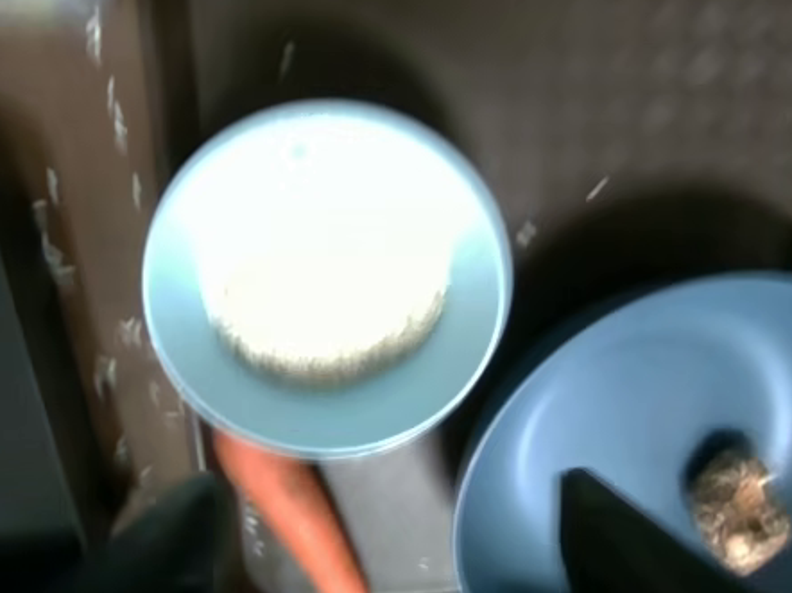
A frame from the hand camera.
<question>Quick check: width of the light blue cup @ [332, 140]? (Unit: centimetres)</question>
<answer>12.1</answer>
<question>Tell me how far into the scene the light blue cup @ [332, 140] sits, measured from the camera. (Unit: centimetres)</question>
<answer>21.2</answer>
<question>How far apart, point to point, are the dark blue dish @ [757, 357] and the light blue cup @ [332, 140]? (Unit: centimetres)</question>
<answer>21.0</answer>
